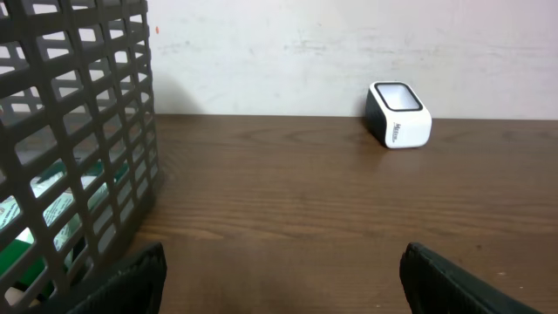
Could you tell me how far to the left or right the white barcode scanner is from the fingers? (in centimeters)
19.9 cm right

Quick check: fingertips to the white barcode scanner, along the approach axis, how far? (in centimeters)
39.1 cm

